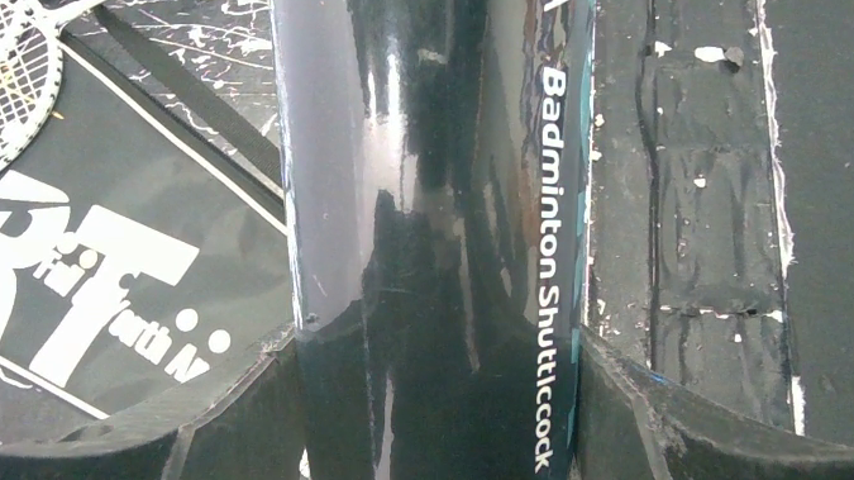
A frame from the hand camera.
[request] How far apart are the fingertips and the tube at [428, 212]? (Unit: inches)
[reply] 2.5 in.
